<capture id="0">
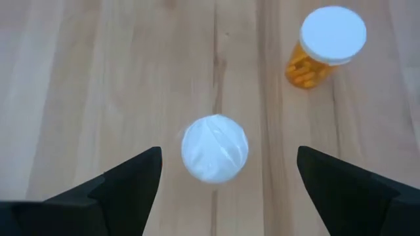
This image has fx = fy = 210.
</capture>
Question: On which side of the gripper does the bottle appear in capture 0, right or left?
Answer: right

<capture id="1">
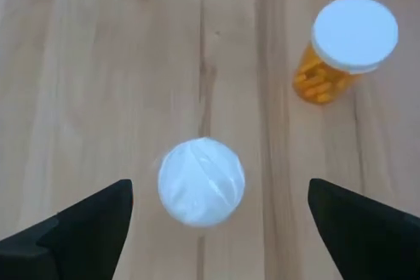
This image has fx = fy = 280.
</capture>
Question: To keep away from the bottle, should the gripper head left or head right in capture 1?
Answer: left

